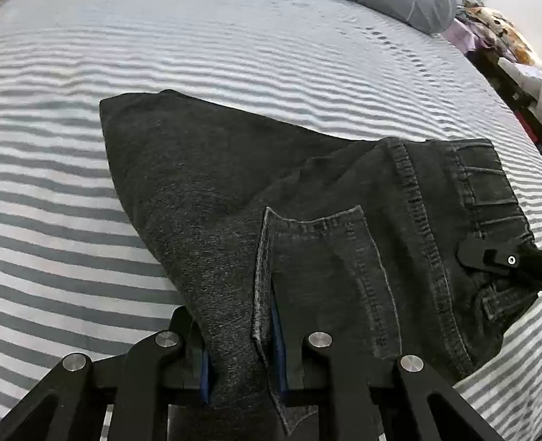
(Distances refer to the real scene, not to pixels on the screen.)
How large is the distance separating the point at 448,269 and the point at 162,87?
0.284m

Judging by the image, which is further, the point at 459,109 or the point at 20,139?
the point at 459,109

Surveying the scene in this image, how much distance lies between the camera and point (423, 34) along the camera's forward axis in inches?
31.09

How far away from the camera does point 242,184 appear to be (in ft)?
0.508

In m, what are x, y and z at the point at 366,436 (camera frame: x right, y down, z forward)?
(0.021, 0.044, 0.048)

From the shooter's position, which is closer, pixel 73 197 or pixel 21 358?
pixel 21 358

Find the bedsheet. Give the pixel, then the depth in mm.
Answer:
(18, 213), 153 mm

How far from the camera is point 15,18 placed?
26.0 centimetres

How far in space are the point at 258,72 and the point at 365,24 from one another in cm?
45.2

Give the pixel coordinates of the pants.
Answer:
(289, 213)

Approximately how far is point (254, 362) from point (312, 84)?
1.067ft

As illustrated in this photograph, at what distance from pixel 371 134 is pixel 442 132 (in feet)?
0.552

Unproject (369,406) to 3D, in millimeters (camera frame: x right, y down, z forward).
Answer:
(23, 42, 57)

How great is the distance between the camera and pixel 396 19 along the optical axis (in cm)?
75.1

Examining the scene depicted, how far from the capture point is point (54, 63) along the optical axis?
0.760ft

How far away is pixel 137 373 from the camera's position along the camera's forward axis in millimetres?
61

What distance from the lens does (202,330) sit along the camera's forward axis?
0.089 metres

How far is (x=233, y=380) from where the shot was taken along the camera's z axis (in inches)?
3.45

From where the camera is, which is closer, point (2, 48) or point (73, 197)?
point (73, 197)
